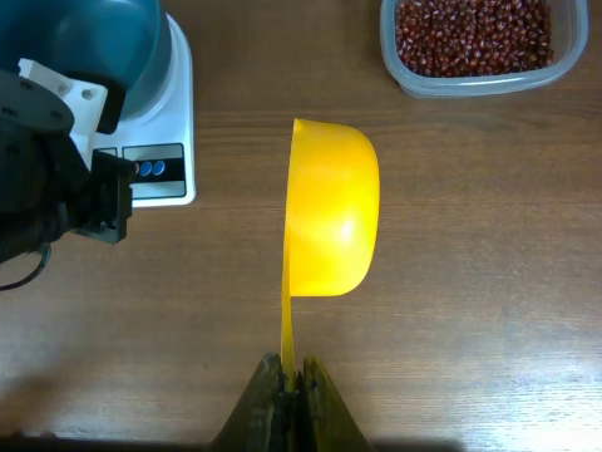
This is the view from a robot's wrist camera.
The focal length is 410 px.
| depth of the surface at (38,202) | 24.0 cm |
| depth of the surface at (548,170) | 39.3 cm |
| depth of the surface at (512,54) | 36.4 cm |
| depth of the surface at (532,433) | 37.9 cm |
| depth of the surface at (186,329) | 42.5 cm |
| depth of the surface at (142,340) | 43.0 cm |
